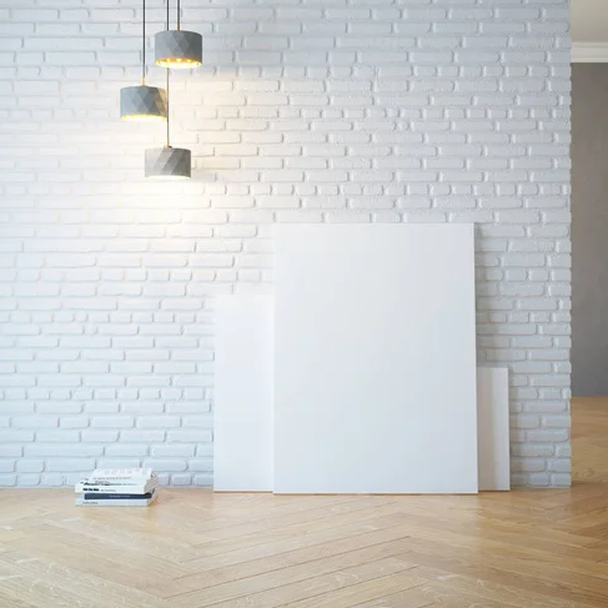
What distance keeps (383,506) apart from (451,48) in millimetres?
2127

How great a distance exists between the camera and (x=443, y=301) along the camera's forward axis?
14.3 feet

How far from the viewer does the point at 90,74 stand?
4.53 meters

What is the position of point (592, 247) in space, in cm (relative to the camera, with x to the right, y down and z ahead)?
(248, -48, 821)

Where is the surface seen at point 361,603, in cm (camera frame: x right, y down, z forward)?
(17, 88, 283)

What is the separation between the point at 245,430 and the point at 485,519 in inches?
46.5

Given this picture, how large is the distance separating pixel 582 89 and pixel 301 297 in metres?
4.93

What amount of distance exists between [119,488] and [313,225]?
1.45 m

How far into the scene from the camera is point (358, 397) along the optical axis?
14.2ft

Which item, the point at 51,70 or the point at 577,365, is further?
the point at 577,365

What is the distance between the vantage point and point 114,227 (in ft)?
14.8

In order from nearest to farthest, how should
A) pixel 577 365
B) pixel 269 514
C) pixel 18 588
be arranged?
pixel 18 588
pixel 269 514
pixel 577 365

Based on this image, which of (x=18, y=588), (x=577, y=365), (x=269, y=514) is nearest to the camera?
(x=18, y=588)

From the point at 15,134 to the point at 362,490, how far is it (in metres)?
2.32

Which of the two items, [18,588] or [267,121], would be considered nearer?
[18,588]

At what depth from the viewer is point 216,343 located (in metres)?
4.45

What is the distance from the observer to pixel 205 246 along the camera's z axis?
451cm

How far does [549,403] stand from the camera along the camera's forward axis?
448 centimetres

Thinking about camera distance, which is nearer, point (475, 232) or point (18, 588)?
point (18, 588)

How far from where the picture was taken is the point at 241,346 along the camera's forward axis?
4447 mm

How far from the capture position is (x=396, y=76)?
4.49m

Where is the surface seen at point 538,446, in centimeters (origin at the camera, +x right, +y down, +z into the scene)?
(109, 66, 448)

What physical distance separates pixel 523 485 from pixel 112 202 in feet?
7.65
